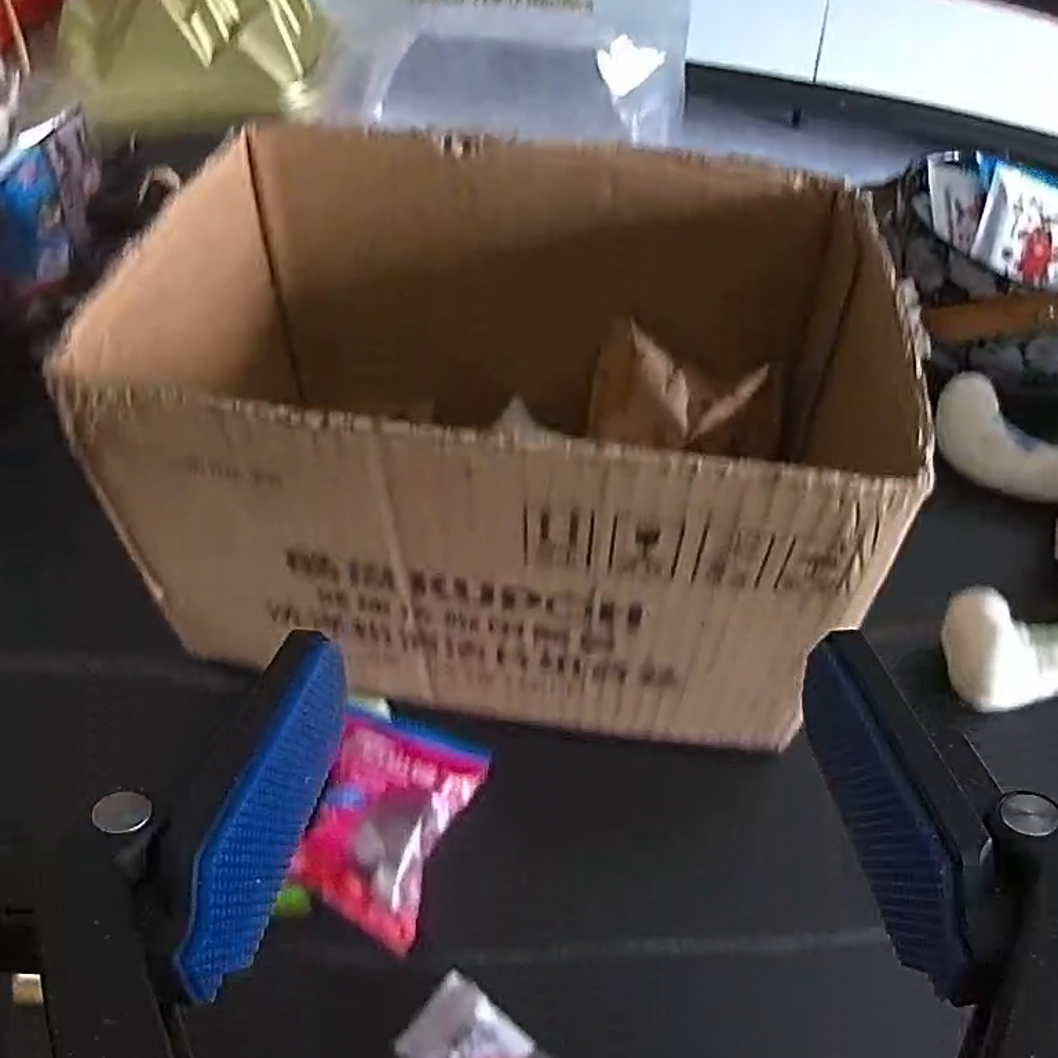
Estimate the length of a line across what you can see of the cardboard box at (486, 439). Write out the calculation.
Real size: about 20.2 cm
Endpoints: (453, 707), (523, 145)
Apparent size = sqrt((523 - 453)^2 + (707 - 145)^2) = 566 px
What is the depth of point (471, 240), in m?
0.322
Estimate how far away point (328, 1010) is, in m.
0.219
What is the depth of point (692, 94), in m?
1.349
